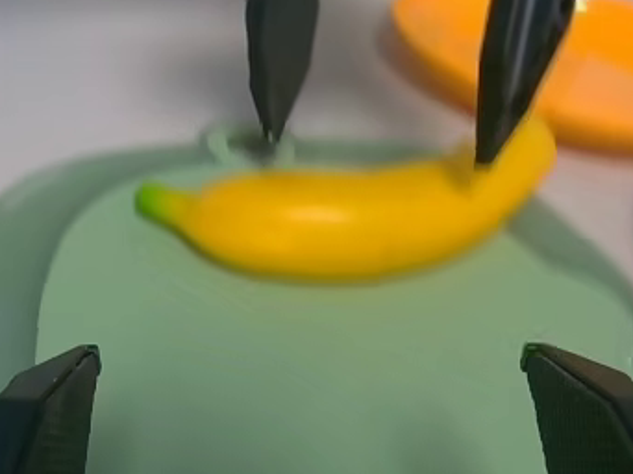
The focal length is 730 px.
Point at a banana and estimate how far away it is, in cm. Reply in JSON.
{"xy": [308, 224], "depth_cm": 22.8}
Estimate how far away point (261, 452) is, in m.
0.190
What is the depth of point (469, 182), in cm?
24.1
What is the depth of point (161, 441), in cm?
18.8
